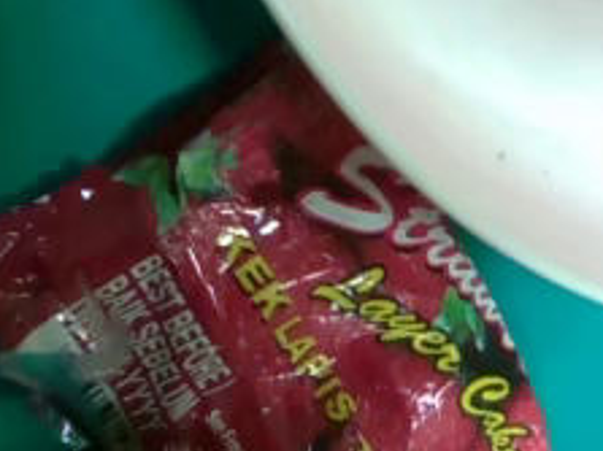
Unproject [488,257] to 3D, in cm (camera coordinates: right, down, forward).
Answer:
(2.4, 0.4, 12.2)

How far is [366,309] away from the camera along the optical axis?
0.098m

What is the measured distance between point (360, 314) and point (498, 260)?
32mm

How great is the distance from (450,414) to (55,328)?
1.74 inches

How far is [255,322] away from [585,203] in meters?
0.041

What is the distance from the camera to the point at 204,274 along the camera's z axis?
93 millimetres

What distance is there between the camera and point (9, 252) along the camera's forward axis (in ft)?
0.311

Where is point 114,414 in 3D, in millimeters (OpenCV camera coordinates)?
(-20, 20, 92)

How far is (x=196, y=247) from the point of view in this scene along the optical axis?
9.3 cm

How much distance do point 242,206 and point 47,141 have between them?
0.023 meters

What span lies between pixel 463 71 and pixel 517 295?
0.124 feet

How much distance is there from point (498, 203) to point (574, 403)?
5.2 centimetres

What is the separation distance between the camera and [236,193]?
0.094 m

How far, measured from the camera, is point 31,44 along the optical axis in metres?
0.092

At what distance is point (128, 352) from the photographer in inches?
3.61

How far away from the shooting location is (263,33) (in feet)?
0.332

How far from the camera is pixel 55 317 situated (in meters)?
0.091

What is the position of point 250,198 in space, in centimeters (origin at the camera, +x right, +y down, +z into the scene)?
(-0.6, -0.3, 9.5)
